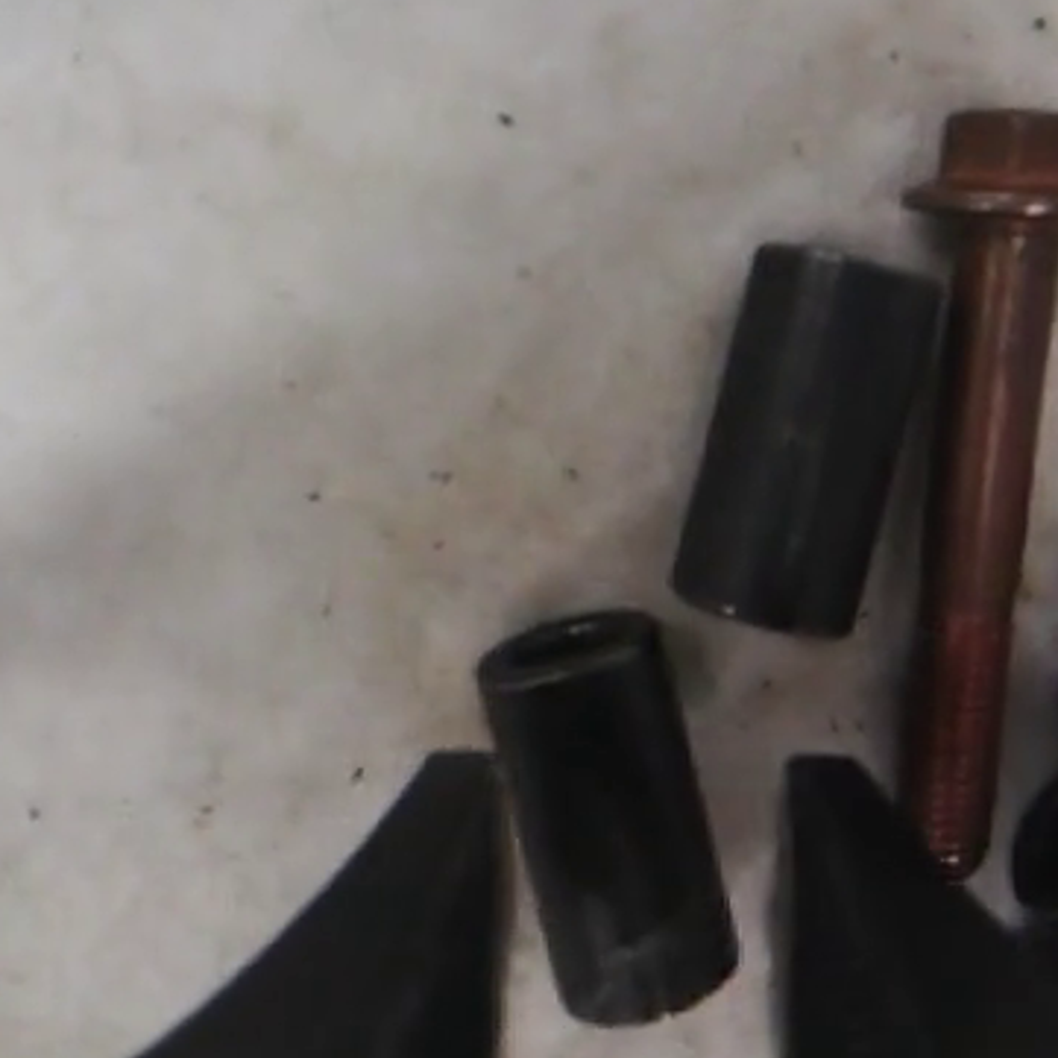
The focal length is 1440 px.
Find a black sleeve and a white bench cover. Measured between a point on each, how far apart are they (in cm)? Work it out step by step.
Black sleeve: pixel (608, 819), depth ≈ 12.8 cm
White bench cover: pixel (118, 247), depth ≈ 13.0 cm
Difference in the image plane ≈ 6.7 cm
Depth difference = 13.0 - 12.8 = 0.2 cm
Straight-line distance = √(difference in the image plane² + depth difference²) = √(6.7² + 0.2²) = 6.7 cm
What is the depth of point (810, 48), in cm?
13.8
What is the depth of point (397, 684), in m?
0.14
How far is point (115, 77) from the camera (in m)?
0.13
